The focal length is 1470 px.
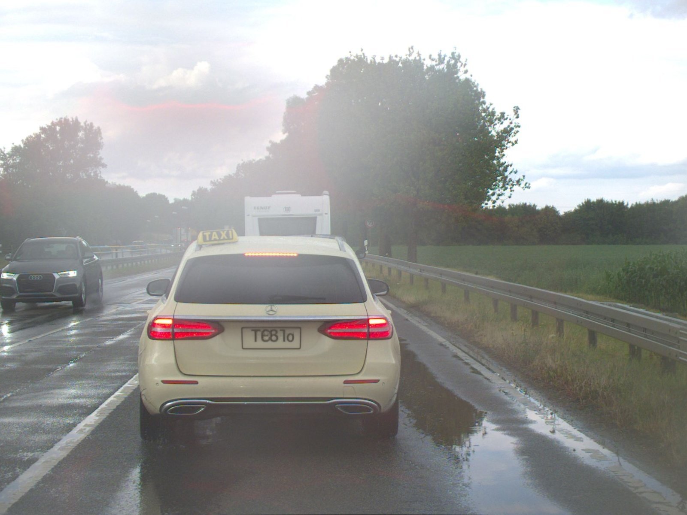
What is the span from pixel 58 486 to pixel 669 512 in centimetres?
357

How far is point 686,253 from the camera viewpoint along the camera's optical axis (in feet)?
150

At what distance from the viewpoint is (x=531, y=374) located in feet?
50.3

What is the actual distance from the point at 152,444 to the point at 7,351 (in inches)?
412

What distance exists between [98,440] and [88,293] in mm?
22068

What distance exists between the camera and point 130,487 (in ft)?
29.7

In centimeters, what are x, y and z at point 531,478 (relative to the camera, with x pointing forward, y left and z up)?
(904, -116, -135)

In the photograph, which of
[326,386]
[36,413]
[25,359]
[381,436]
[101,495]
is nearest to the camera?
[101,495]

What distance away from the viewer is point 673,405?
11347 millimetres

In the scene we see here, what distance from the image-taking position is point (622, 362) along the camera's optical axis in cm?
1521

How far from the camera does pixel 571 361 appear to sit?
15.3 m

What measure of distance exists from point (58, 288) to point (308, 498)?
80.9 feet

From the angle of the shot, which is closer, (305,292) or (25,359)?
(305,292)

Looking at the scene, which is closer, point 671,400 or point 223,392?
point 223,392

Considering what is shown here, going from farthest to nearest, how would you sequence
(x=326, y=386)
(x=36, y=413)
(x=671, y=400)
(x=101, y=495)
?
(x=36, y=413), (x=671, y=400), (x=326, y=386), (x=101, y=495)

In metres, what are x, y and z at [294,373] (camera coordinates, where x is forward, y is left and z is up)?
(9.48, 0.31, -0.74)

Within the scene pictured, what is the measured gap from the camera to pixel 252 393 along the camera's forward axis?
9.38m

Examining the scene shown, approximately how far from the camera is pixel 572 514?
8.03 metres

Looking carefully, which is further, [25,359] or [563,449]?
[25,359]

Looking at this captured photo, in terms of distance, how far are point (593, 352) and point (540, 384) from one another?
85.1 inches

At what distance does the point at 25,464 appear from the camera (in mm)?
9590

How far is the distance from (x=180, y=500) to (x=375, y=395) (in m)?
1.44

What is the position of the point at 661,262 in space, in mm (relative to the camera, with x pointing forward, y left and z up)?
(45354, -9811, -153)
